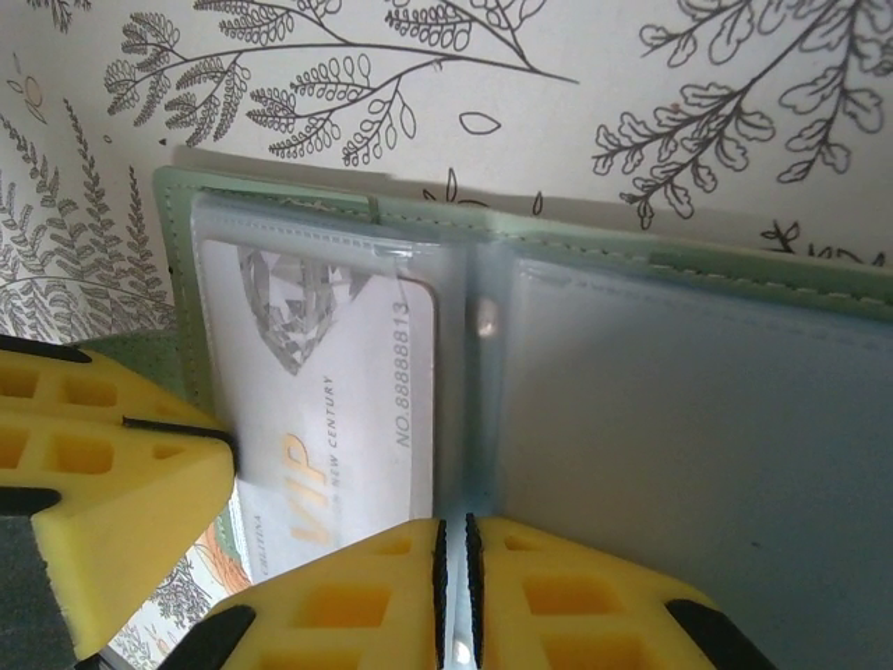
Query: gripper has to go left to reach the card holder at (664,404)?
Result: No.
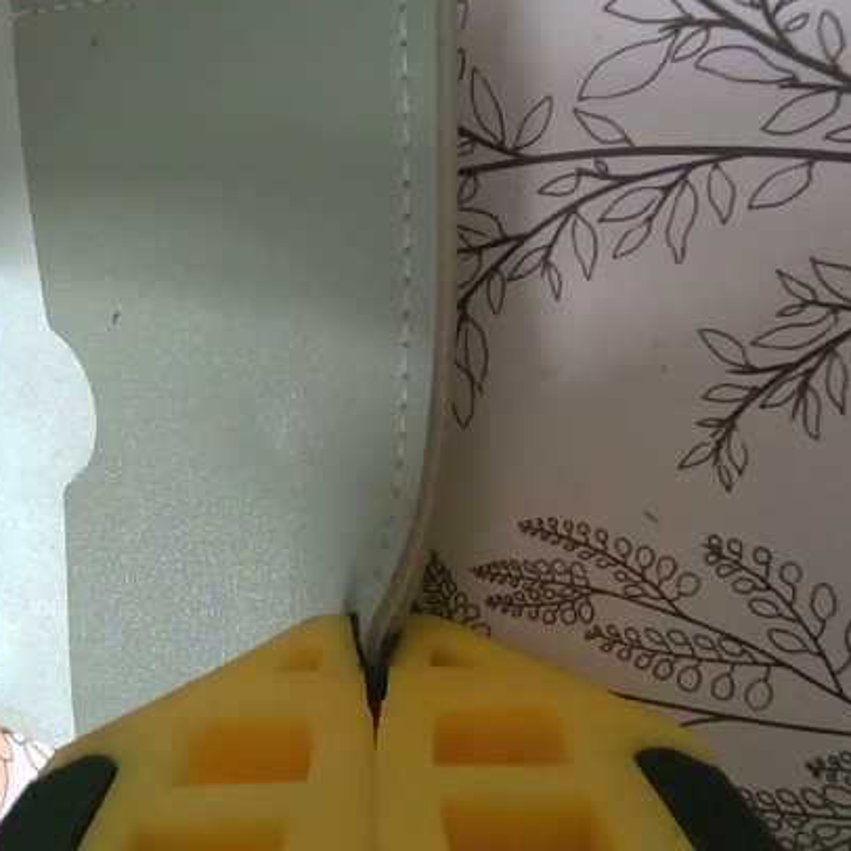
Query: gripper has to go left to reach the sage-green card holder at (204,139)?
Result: Yes.
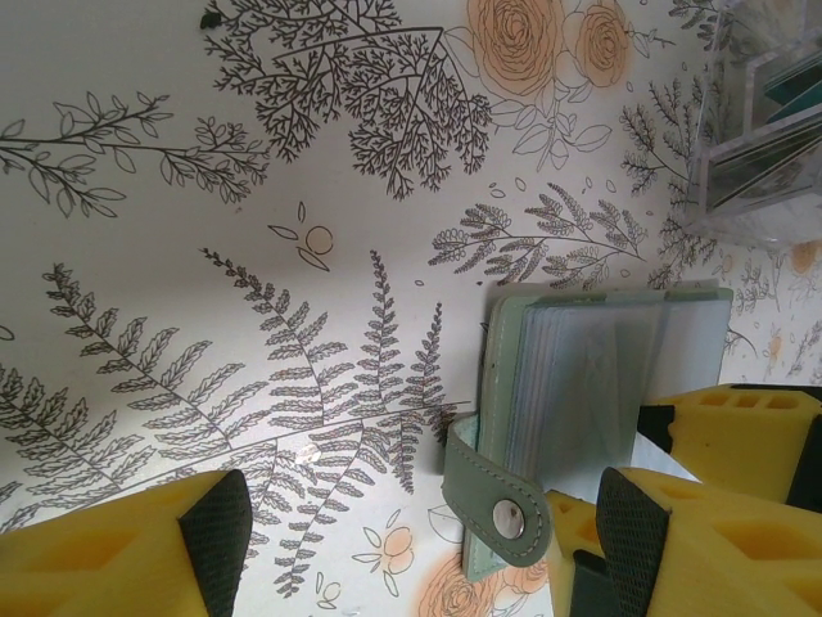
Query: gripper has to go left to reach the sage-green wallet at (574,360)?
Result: No.
